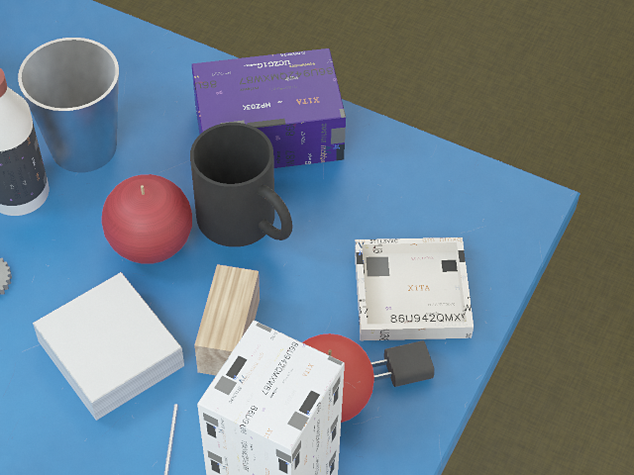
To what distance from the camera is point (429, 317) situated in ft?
3.714

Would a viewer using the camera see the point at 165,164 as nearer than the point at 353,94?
Yes

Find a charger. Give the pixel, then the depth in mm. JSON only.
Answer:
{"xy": [406, 364], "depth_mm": 1086}

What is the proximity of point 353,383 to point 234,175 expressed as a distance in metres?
0.269

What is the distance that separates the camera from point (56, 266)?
1162 mm

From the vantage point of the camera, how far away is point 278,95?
1.202 meters

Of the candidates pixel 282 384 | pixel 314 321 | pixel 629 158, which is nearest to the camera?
pixel 282 384

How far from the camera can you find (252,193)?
1.121 meters

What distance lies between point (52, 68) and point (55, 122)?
74 millimetres

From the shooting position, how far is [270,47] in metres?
2.161

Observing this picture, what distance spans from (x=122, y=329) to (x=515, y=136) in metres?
1.105

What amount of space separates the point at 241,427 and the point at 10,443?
0.292 meters

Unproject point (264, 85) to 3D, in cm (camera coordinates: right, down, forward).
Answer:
(-5.0, -14.2, 120.9)

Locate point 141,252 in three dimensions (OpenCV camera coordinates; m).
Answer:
(-0.153, 0.013, 1.122)

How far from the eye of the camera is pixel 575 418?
176.0 cm

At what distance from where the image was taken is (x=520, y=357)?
1.815 m

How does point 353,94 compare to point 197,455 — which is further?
point 353,94

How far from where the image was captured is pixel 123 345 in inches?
42.42

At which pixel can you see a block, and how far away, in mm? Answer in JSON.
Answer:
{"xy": [226, 316], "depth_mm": 1081}
